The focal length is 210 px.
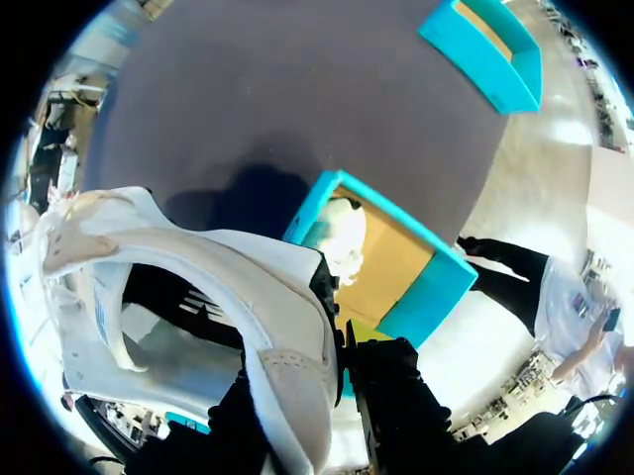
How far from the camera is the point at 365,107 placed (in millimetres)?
310

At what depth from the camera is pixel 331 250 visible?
0.31m

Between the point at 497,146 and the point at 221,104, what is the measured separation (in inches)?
24.66

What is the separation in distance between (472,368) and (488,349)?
1.248 ft

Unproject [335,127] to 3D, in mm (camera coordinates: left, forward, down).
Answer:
(-7, 318, -199)

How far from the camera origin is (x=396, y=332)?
40.3cm

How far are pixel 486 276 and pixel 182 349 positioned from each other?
1152mm

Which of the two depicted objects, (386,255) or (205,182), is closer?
(205,182)

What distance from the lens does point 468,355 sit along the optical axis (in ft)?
6.61

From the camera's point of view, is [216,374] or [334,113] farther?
[334,113]

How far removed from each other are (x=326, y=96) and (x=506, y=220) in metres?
1.95

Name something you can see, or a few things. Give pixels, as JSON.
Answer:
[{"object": "shoe", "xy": [199, 298]}]

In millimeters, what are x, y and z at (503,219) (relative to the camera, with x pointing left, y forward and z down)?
(-1541, 1385, -216)

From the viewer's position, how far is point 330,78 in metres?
0.28

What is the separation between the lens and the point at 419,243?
410 millimetres

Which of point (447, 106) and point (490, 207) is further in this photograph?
point (490, 207)

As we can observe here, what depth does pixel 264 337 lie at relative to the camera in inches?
2.56

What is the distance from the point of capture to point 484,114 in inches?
12.97
